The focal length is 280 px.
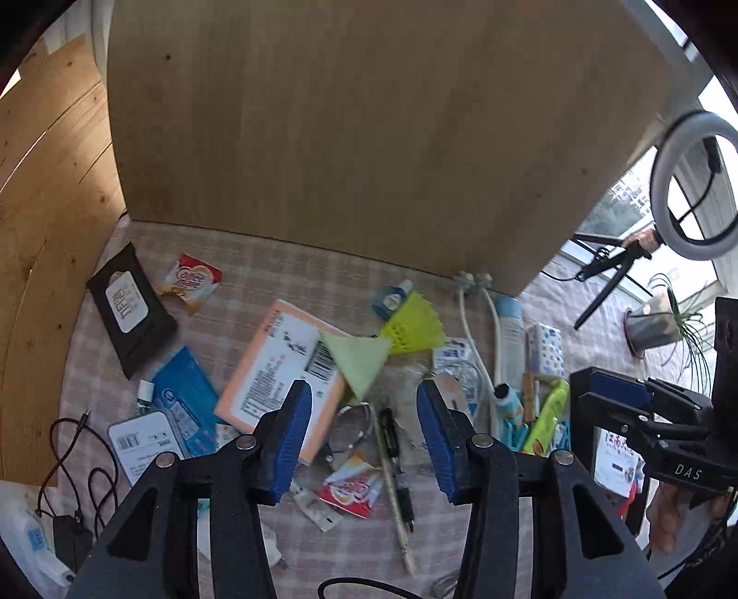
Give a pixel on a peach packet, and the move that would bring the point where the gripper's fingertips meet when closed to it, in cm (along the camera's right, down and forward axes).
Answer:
(277, 373), offset (-6.6, 1.4, 7.5)

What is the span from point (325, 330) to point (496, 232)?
191 millimetres

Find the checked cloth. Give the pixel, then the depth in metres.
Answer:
(258, 272), 0.285 metres

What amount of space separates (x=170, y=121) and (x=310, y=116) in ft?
0.43

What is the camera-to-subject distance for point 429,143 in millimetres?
188

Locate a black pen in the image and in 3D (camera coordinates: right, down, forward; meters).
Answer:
(392, 447), at (0.027, 0.131, 0.248)

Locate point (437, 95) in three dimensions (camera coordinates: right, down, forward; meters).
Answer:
(0.051, -0.153, 0.154)

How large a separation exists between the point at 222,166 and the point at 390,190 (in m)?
0.15

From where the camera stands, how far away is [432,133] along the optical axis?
0.18 m

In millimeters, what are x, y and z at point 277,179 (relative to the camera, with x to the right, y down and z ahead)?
(-76, -115, 222)

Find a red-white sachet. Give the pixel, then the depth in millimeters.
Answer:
(353, 491), 224 millimeters

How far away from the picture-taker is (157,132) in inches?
6.63

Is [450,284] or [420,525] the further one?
[450,284]

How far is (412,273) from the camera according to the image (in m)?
0.33

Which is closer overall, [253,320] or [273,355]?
[273,355]

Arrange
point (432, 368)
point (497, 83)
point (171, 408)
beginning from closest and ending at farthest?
1. point (497, 83)
2. point (171, 408)
3. point (432, 368)

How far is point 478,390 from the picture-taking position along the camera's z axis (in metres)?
0.29

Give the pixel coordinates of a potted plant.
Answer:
(655,323)

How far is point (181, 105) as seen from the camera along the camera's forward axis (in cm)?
15.2

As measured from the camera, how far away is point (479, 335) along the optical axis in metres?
0.32

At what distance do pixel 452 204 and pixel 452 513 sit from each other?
12.23 inches

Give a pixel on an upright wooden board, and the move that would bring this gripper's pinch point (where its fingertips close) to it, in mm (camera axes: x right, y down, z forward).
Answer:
(369,115), offset (4, -178, 42)

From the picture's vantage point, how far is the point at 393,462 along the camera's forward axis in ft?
0.80
